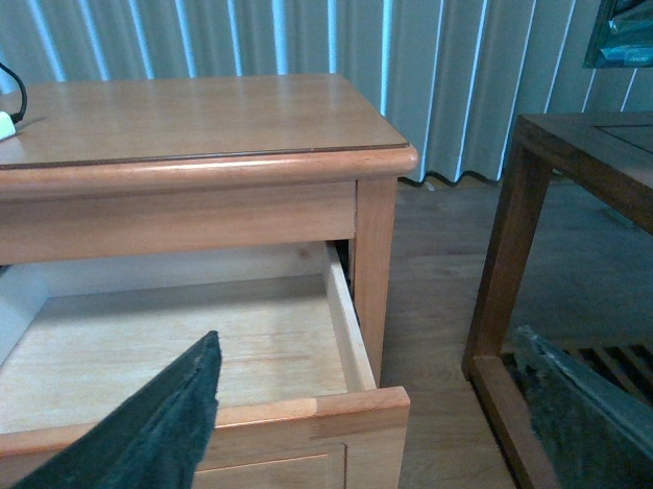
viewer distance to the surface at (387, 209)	38.9 cm
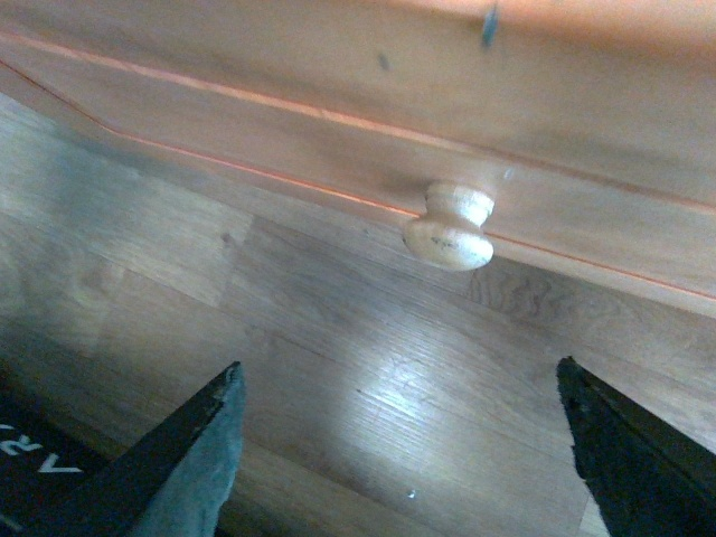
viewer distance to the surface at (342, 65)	7.9 cm
